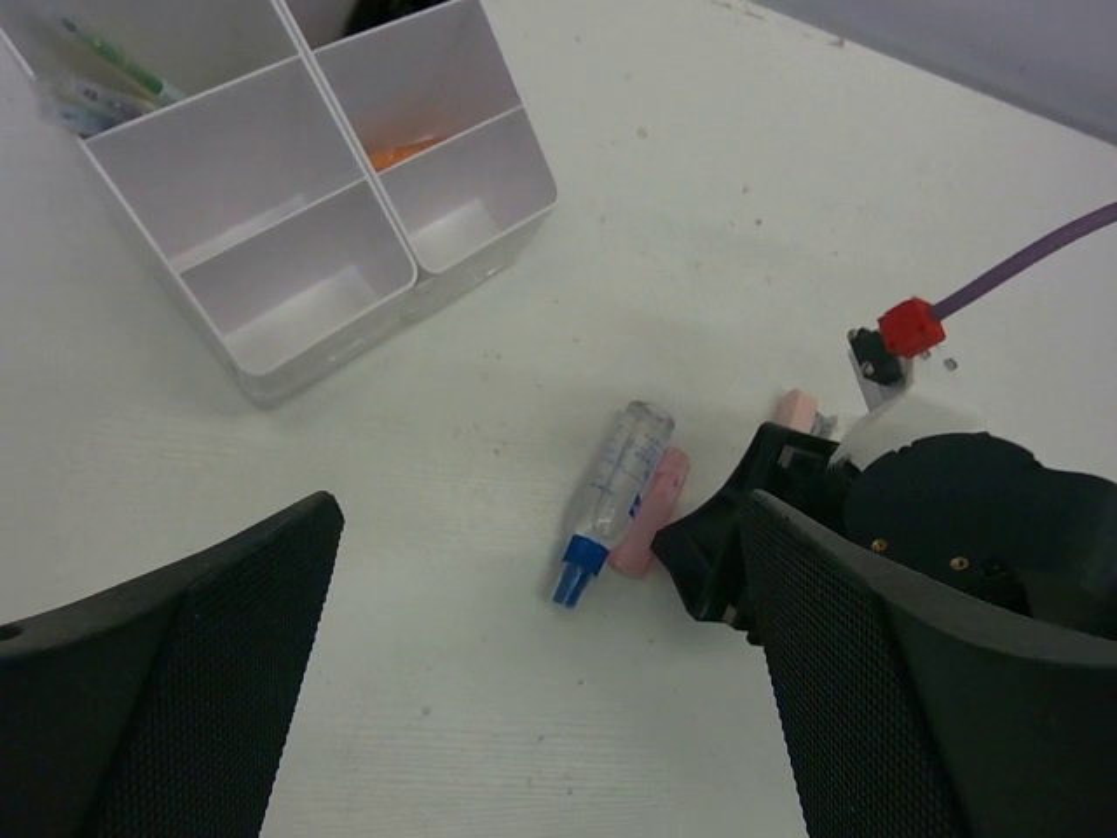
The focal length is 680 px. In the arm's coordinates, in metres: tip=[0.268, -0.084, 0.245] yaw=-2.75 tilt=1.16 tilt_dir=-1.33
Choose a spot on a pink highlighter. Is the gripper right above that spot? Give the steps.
Pink highlighter: pixel (650, 512)
Where the gripper would land: (401, 590)
Gap right in the image ≈ 0.141 m
Gap up in the image ≈ 0.048 m
Image right, in the arm's axes = (cos(yaw), sin(yaw)) = (cos(-2.75), sin(-2.75)) = (-0.924, -0.382)
Image up, in the arm's axes = (-sin(yaw), cos(yaw)) = (0.382, -0.924)
Move = gap right × image right + gap up × image up = 0.141 × (-0.924, -0.382) + 0.048 × (0.382, -0.924) = (-0.112, -0.098) m
Goal = tip + move = (0.268, -0.084) + (-0.112, -0.098) = (0.156, -0.182) m
Length of the move = √((-0.112)² + (-0.098)²) = 0.149 m
Lined up (within 0.02 m)? 0.149 ≥ 0.02, so no
